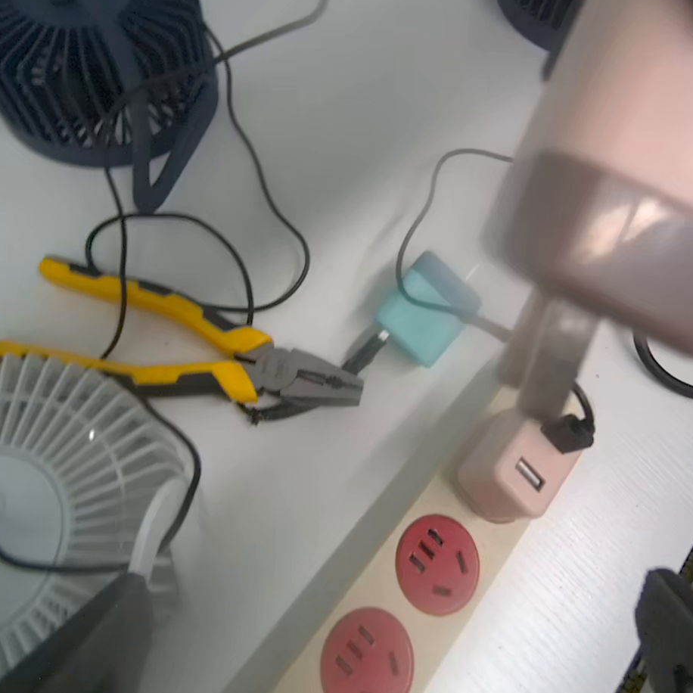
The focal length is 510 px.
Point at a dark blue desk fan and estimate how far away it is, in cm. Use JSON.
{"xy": [77, 33], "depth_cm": 25.7}
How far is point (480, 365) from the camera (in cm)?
29.2
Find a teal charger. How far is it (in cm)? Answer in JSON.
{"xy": [427, 312], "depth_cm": 26.4}
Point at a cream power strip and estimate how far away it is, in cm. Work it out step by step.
Pixel: (461, 544)
Edge pixels: (361, 568), (458, 635)
Size in pixels = sqrt((458 - 361)^2 + (635 - 568)^2) = 118 px
Real size ≈ 4.7 cm
Depth = focal length * real size / size in pixels = 510 * 4.7 / 118 = 20.3 cm
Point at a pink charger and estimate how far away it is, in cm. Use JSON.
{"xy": [513, 473], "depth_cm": 19.0}
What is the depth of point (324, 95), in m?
0.354
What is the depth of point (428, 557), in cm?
21.9
